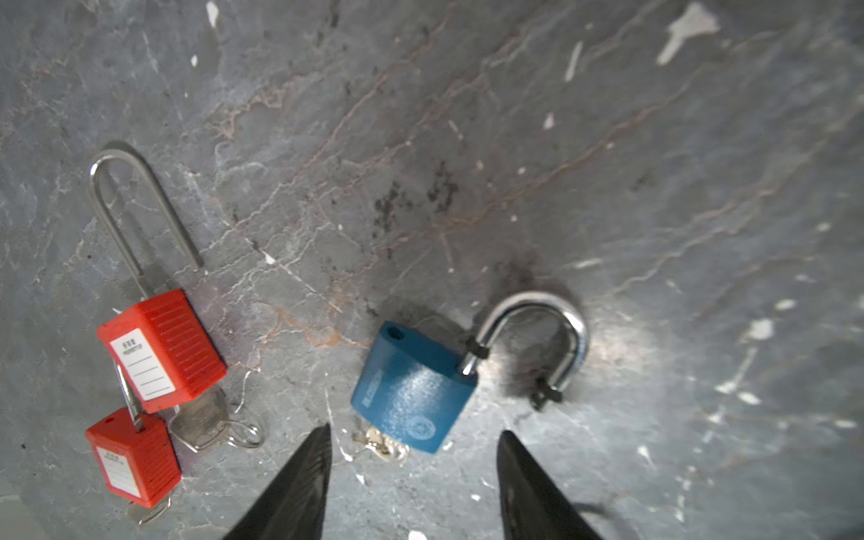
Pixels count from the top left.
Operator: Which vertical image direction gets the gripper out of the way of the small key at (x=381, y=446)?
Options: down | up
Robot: up
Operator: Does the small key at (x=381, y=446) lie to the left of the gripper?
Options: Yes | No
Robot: Yes
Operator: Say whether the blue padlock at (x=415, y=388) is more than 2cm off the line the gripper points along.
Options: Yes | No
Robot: No
